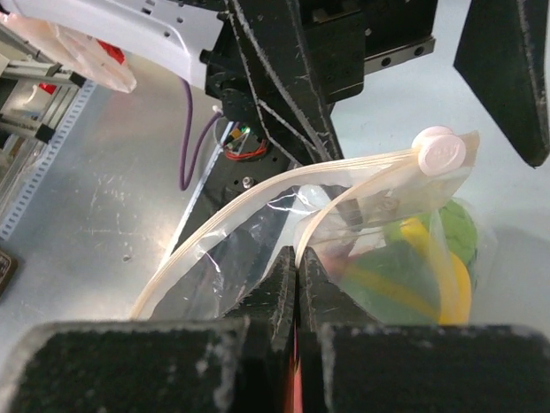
less depth (the spot at 4,309 vs the spot at 333,136) ... The spot at 333,136.
less depth (the spot at 168,245 vs the spot at 516,79) ... The spot at 516,79.
less depth (the spot at 195,163 vs the spot at 106,51) ... The spot at 195,163.
the spot at 126,152 camera distance ... 0.609 m.
the spot at 195,163 distance from the spot at 106,51 ... 0.261 m.
distance between the spot at 516,79 and the spot at 333,136 ... 0.087 m.
